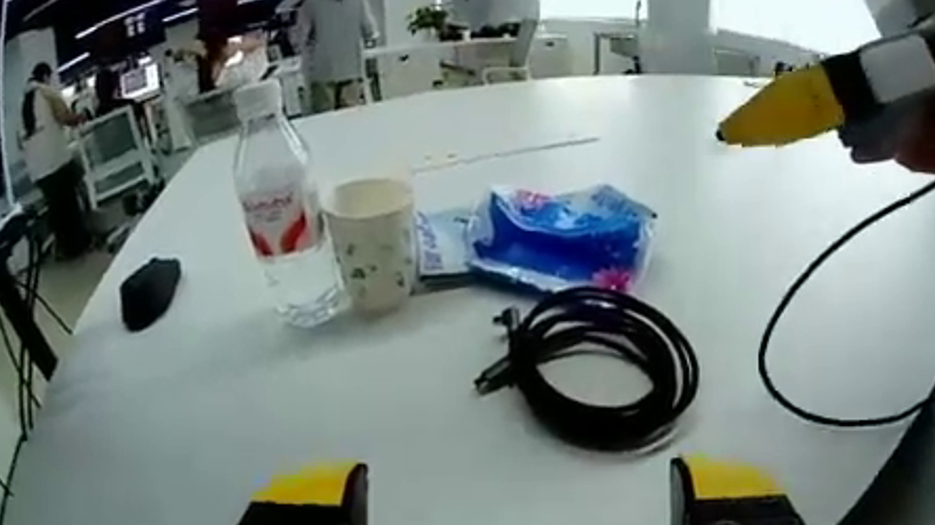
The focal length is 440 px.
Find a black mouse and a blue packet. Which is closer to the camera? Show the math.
Black mouse: at (150, 292), depth ~ 30.5 cm
Blue packet: at (541, 242), depth ~ 33.9 cm
Compare the depths: 30.5 < 33.9
Closer: black mouse
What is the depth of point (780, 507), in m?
0.08
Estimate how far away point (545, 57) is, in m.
3.33
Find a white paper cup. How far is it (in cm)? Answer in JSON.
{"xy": [364, 257], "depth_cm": 29.0}
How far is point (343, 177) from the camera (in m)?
0.57
